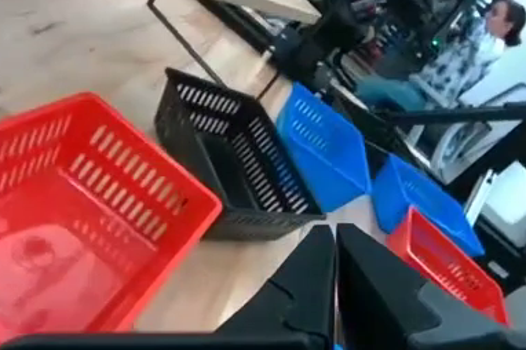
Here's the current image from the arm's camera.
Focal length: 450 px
Q: How much farther forward along the tool axis is the red basket at (26, 226) than the fingertips? Answer in mm. Roughly is fine. Answer in JSON.
A: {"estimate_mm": 134}
Q: find the forward offset of the black basket at (215, 130) from the fingertips along the tool axis
Answer in mm. Roughly is fine. Answer in JSON.
A: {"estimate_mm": 350}
Q: Would the gripper have to move left or right to meet the red basket at (26, 226)? Answer in JSON.
A: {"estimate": "left"}
Q: Is the tool tip left of the black basket at (215, 130)? Answer in JSON.
A: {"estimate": false}
